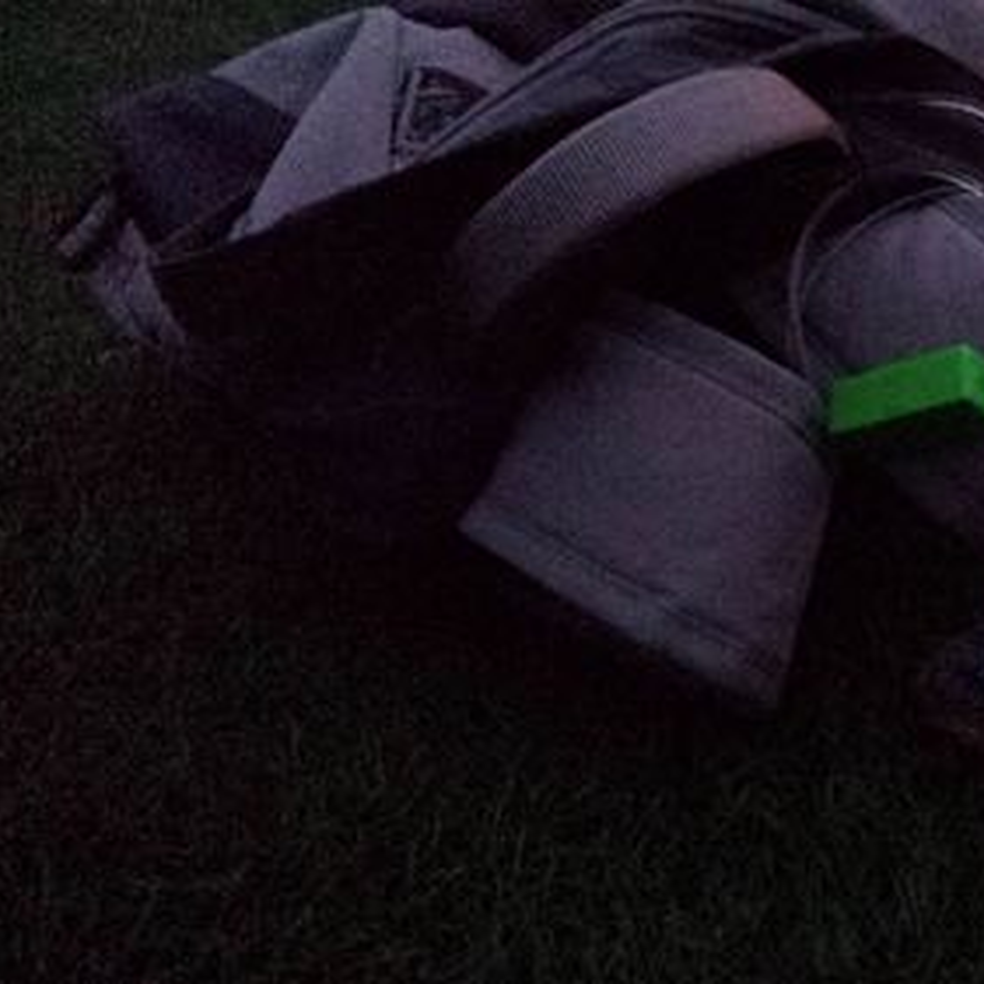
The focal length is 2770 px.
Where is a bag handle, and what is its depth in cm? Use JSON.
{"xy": [621, 180], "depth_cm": 50.8}
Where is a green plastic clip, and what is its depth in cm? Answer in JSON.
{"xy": [919, 400], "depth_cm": 50.2}
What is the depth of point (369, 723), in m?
0.53
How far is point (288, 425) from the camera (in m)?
0.53
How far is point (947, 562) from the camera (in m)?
0.58
